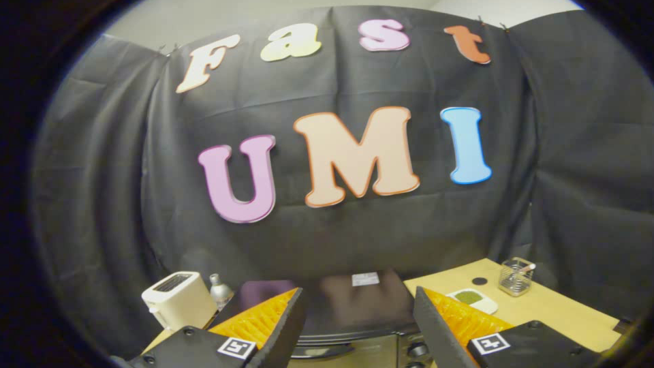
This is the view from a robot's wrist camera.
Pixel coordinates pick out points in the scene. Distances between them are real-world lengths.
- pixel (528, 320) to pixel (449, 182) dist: 21.8 inches
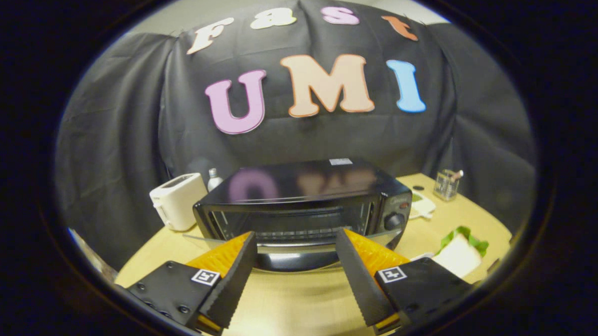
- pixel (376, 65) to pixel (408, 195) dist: 27.5 inches
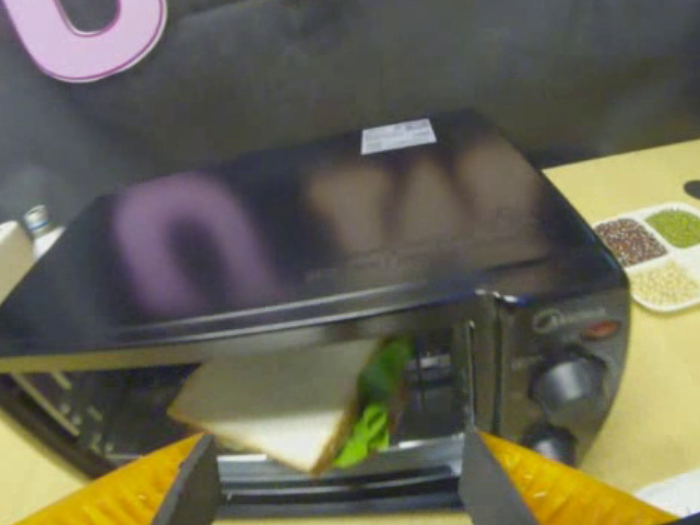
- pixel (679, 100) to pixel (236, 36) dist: 24.5 inches
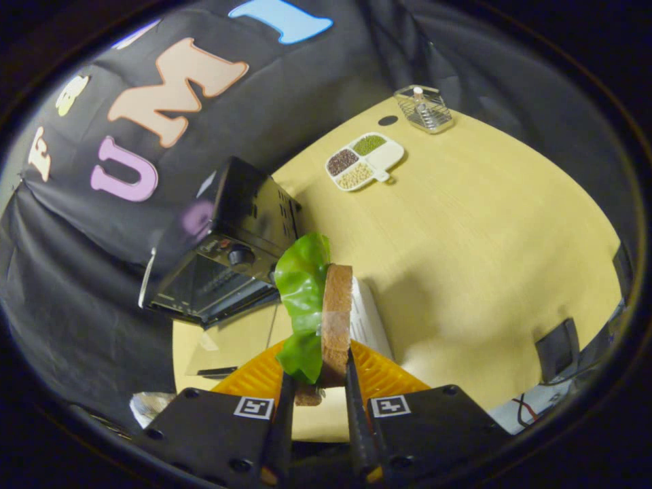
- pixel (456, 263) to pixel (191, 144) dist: 29.0 inches
